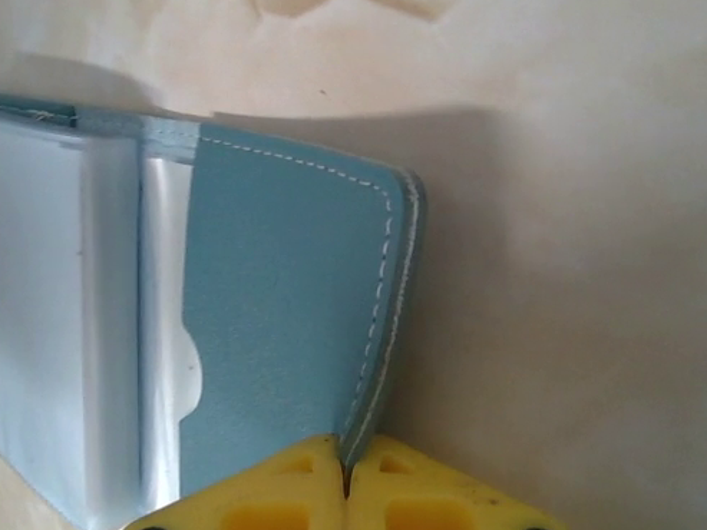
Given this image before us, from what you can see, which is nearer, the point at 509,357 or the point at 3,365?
the point at 509,357

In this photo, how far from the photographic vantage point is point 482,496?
0.071 meters

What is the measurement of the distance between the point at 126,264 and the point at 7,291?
40 mm

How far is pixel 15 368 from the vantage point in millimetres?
143

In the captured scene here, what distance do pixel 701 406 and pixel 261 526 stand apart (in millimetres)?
57

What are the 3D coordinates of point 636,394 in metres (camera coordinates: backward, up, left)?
(-0.073, -0.017, -0.037)

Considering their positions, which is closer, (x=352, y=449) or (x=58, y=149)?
(x=352, y=449)

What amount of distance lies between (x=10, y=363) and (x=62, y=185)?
0.060 metres

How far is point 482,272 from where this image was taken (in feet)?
0.271

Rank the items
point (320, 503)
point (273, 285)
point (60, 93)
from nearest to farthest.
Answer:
point (320, 503) → point (273, 285) → point (60, 93)

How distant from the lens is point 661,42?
64 millimetres

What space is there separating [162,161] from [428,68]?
0.059m

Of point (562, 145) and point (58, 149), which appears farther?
point (58, 149)

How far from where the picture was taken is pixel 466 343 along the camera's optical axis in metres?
0.086

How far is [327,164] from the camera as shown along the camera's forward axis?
8.7cm

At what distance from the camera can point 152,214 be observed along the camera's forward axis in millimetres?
117

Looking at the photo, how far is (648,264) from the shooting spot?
70 millimetres

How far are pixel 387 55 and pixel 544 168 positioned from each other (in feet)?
0.097

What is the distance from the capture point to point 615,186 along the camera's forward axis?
70 mm

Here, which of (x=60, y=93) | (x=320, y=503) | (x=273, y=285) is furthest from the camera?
(x=60, y=93)

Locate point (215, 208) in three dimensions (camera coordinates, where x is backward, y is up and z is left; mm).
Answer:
(-105, 11, 26)

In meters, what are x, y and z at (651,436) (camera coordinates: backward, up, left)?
(-0.073, -0.022, -0.038)

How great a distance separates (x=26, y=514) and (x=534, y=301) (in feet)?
0.669
